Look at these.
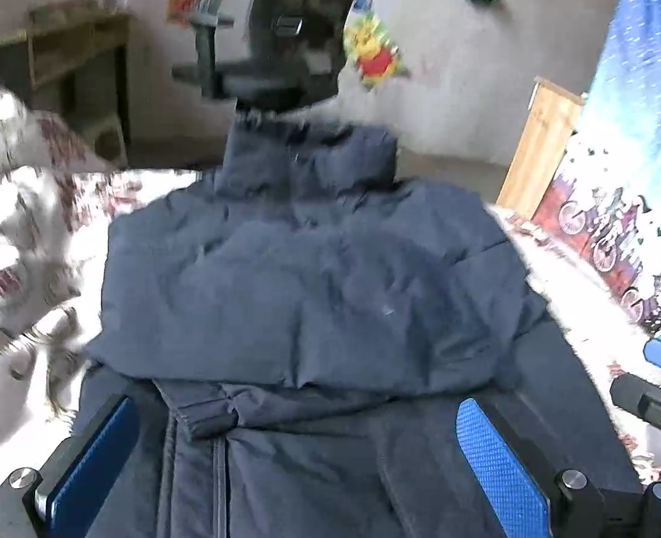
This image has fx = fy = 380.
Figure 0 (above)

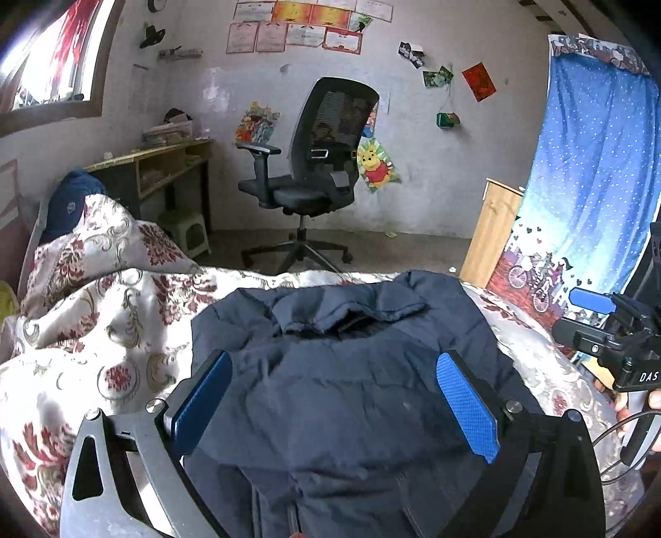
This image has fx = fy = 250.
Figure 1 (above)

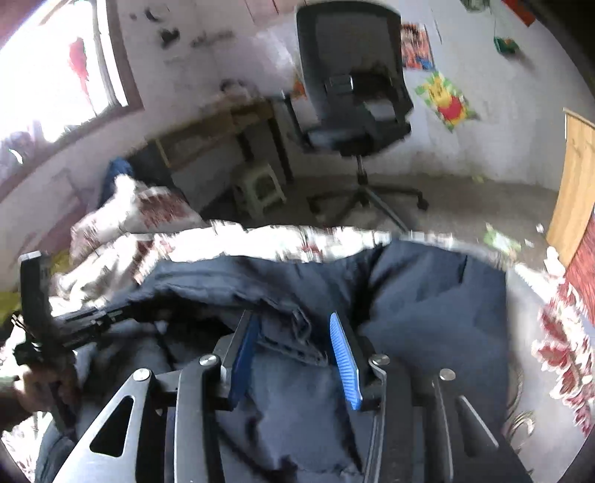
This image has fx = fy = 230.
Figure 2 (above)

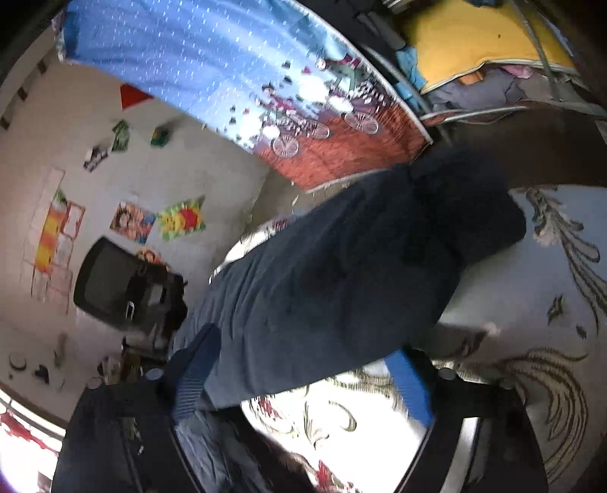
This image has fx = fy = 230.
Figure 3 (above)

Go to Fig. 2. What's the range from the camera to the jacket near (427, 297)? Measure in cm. 15.3 cm.
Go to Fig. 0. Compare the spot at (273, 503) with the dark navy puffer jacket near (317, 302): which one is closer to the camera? The spot at (273, 503).
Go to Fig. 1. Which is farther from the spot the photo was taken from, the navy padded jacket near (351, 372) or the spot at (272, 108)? The spot at (272, 108).
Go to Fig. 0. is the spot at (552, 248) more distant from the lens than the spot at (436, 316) Yes.
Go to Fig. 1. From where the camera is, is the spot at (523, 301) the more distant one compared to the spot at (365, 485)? Yes.
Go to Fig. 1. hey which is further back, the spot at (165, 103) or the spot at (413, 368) The spot at (165, 103).
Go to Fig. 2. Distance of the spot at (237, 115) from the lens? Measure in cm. 107.8 cm.
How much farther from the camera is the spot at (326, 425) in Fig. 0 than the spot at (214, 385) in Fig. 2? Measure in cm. 17.2 cm.
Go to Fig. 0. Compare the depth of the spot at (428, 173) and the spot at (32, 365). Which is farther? The spot at (428, 173).
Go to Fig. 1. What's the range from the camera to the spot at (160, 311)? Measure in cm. 39.3 cm.
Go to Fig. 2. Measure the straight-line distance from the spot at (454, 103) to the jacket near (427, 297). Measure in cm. 160.1 cm.
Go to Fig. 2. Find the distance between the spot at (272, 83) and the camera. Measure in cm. 127.4 cm.
